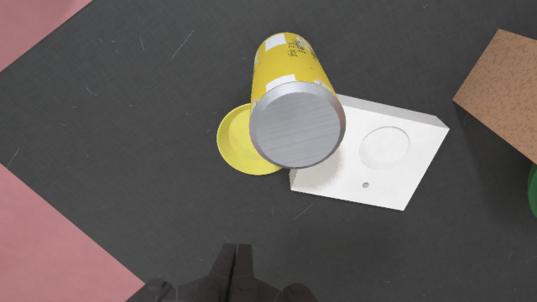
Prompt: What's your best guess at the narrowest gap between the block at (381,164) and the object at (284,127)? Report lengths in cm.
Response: 1.2 cm

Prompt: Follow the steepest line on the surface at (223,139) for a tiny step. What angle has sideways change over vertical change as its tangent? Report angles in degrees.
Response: 37 degrees

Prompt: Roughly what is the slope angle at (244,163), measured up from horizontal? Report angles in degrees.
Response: 52 degrees

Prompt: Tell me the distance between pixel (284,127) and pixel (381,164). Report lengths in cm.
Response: 17.7 cm

